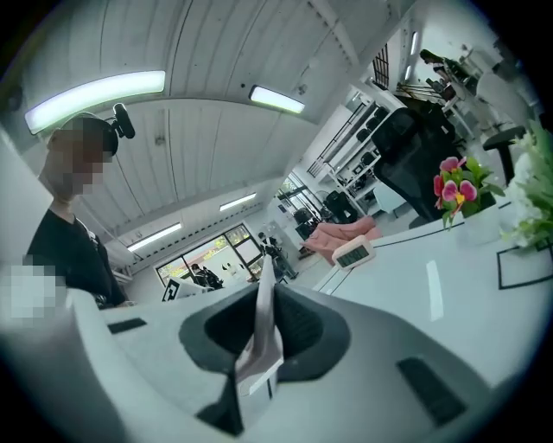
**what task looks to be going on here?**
It's not clear from this one frame; the gripper is over a white surface and no specific task is evident.

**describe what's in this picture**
A fisheye gripper view of a bright white room, with a person in a dark top on the left, a white table with flowers and a small device with a screen on the right, and chairs and shelves behind.

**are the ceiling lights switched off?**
No, they're lit.

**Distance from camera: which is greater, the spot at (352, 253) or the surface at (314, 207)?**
The farther one is the surface at (314, 207).

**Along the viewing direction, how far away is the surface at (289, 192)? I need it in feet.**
It's roughly 14.6 feet from the lens.

